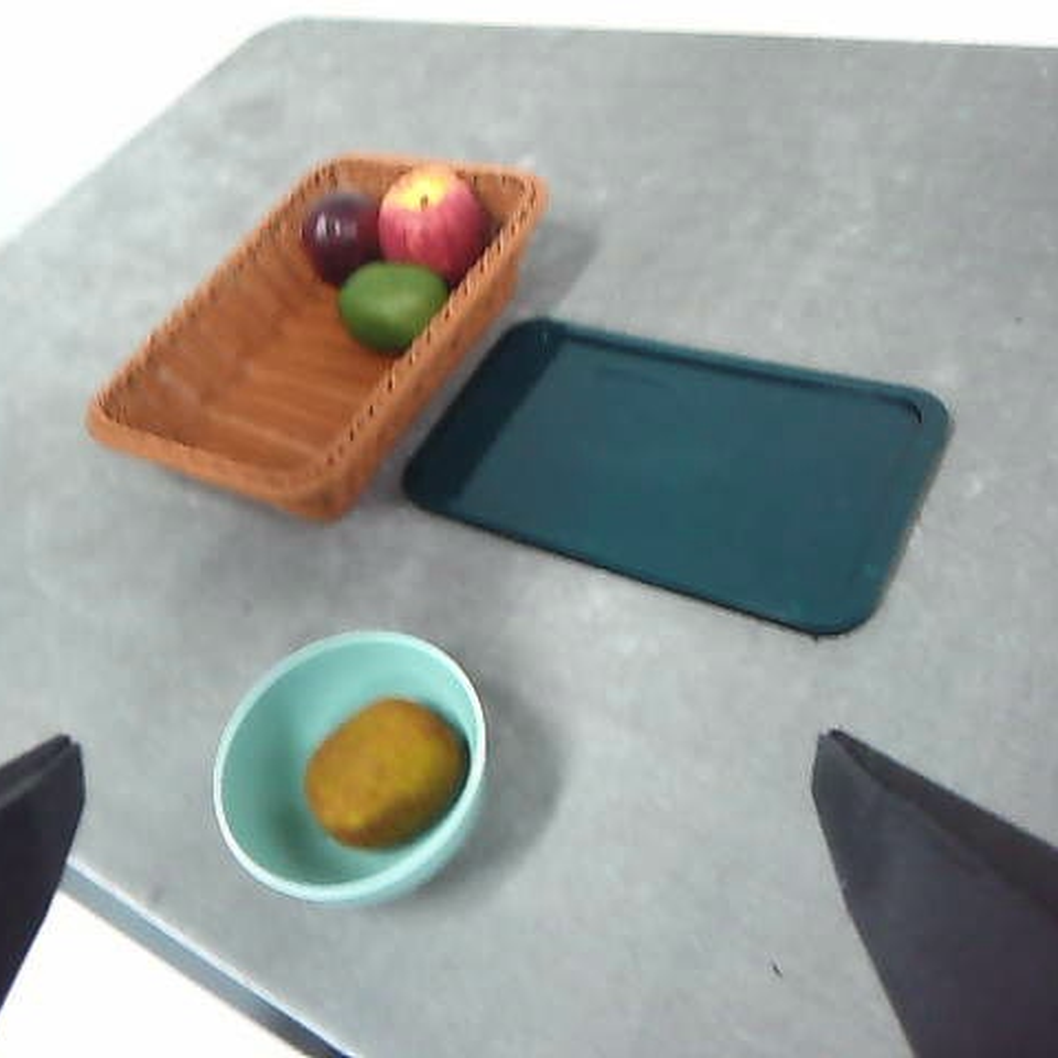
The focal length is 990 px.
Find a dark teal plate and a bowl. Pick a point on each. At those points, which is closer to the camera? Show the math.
Dark teal plate: at (750, 486), depth ≈ 52.2 cm
Bowl: at (333, 677), depth ≈ 46.9 cm
Depths: 46.9 < 52.2
Closer to the camera: bowl
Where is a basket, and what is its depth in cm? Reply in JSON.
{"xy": [250, 395], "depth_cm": 65.8}
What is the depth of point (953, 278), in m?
0.58
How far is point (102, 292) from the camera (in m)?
0.80
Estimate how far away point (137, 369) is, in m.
0.62
